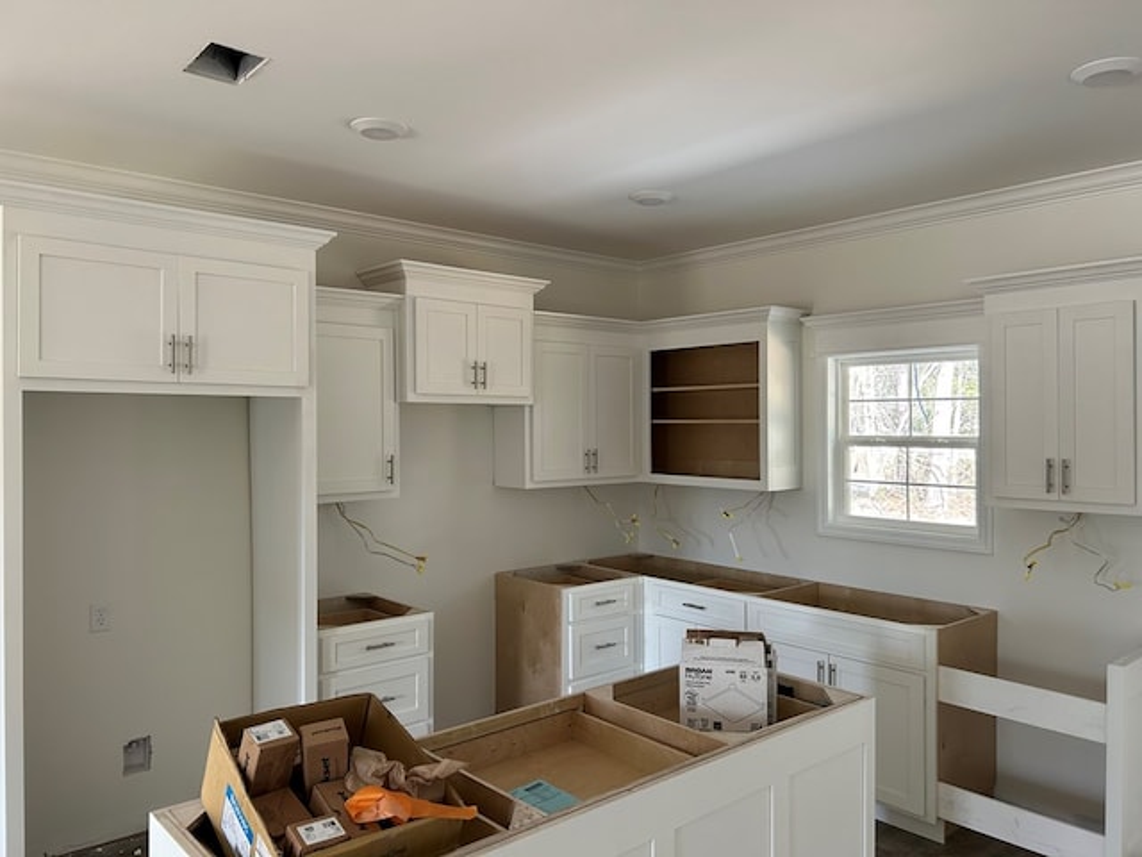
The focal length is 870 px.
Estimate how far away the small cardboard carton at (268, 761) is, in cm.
162.4
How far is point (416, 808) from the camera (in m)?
1.52
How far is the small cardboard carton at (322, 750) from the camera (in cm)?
170.8
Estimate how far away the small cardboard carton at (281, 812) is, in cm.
157.5
